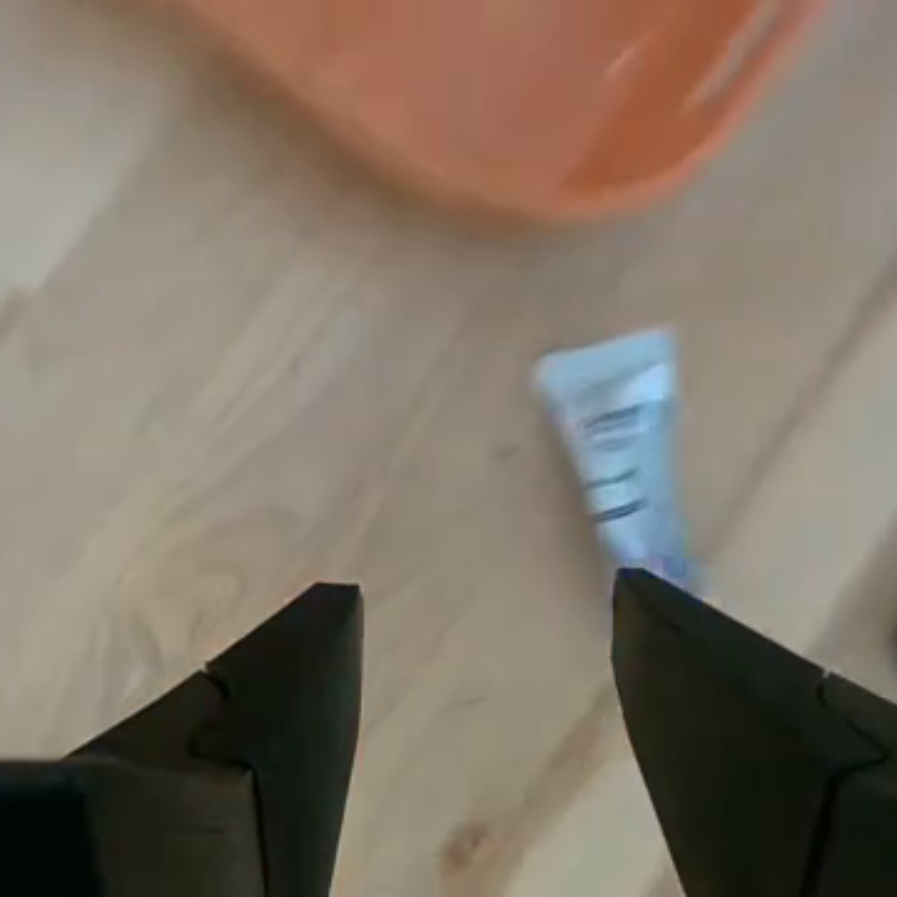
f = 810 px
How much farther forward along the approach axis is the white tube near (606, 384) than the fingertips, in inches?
That'd be 4.8 inches.
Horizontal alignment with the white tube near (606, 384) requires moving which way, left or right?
Going by the photo, right.
